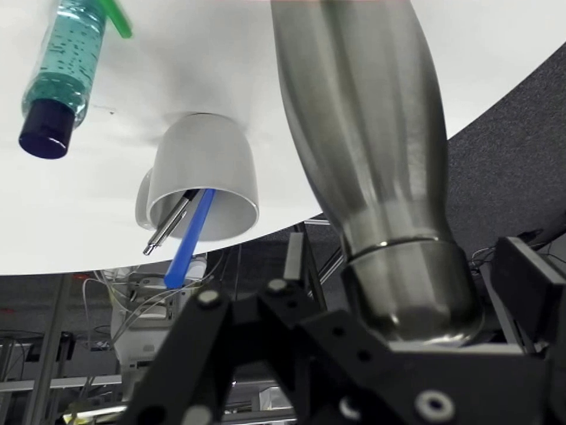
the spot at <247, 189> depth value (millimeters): 377
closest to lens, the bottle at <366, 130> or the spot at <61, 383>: bottle at <366, 130>
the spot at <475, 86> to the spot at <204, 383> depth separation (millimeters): 317
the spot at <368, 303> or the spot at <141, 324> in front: spot at <368, 303>
